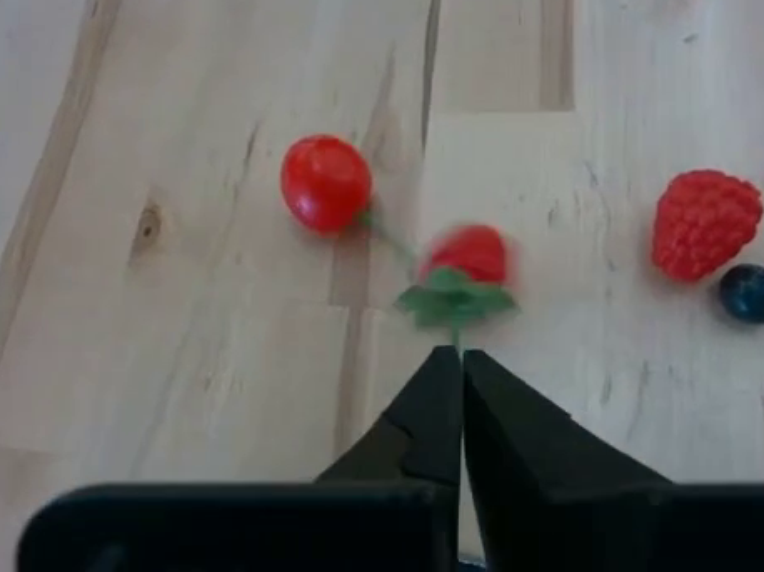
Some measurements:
### The strawberry width?
1. 31 mm
2. 14 mm
3. 148 mm
4. 68 mm
1.

### How wide does the cherry tomato measure?
1. 13 mm
2. 25 mm
3. 46 mm
4. 7 mm
2.

### So how far away from us is the green leaf cap in this picture?
1. 73 mm
2. 39 mm
3. 137 mm
3.

### What's the distance from my viewpoint to the raspberry?
1. 34 mm
2. 127 mm
3. 65 mm
4. 248 mm
2.

### the depth at the strawberry?
1. 83 mm
2. 236 mm
3. 140 mm
4. 49 mm
3.

